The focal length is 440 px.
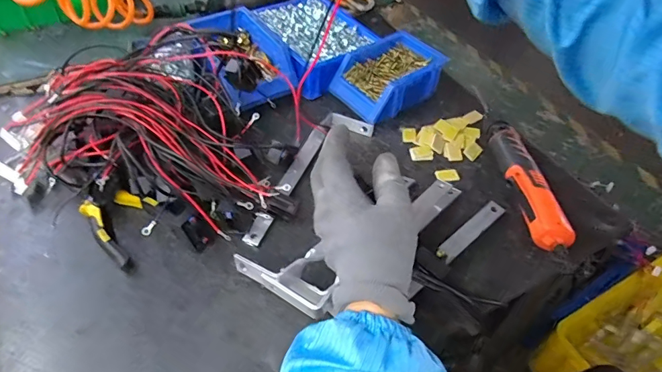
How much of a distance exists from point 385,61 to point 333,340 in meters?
0.506

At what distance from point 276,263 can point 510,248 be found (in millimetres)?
276

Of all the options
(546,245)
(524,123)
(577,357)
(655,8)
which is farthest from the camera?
(524,123)

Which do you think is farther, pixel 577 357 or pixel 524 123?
pixel 524 123

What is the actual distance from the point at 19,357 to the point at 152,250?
0.507 feet

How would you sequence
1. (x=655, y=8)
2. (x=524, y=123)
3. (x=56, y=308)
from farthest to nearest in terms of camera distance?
(x=524, y=123) → (x=56, y=308) → (x=655, y=8)

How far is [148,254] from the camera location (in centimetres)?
49.8

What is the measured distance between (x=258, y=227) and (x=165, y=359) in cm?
17.4

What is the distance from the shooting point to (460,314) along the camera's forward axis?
0.460 metres

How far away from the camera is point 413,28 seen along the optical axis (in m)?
2.520

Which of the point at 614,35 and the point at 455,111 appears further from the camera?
the point at 455,111

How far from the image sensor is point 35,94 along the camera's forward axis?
0.683 m

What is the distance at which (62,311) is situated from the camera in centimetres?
44.8

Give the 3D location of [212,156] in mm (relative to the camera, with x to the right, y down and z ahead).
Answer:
(-149, -38, 550)

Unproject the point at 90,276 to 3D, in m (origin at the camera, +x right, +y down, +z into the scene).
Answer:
(-0.261, 0.098, 0.475)

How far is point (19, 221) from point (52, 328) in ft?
0.538

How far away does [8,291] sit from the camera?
46.0 centimetres

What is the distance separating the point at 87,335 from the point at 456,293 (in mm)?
370

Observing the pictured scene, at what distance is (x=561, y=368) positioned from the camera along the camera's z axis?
1090 millimetres

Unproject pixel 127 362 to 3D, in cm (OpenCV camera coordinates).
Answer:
(-19.2, 16.7, 41.3)

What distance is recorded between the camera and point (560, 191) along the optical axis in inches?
22.60

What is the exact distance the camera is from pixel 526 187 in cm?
54.0

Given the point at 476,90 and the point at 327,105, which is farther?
the point at 476,90
